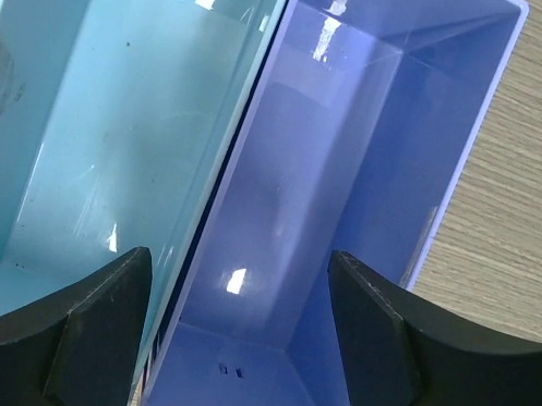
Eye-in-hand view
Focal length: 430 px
Estimate the depth separation of the spot at pixel <514, 272> relative to the spot at pixel <179, 388>. Report lengths in mm. No need to be exact. Leave out the unit.
87
nearer the camera? the spot at pixel <353, 391> or the spot at pixel <352, 234>
spot at pixel <353, 391>
Please report the distance between the lens and the spot at pixel <293, 347>. Report lengths in mm. No need to be exact. Leave out the unit.
209
How far from the camera would you say the spot at pixel <221, 44> is? Report lengths in mm. No need to be exact. Leave out the unit.
189
Please verify whether the lens is less than 400 mm from the spot at pixel <53, 169>.
Yes
Can you measure the spot at pixel <352, 234> to the spot at pixel <353, 391>? Report lengths in mm. No need to be exact. Leave out the unit.
86
Distance of the spot at pixel <293, 347> relative to the spot at pixel <53, 169>? Report lengths in mm. No need to be exact. Leave out the unit.
140
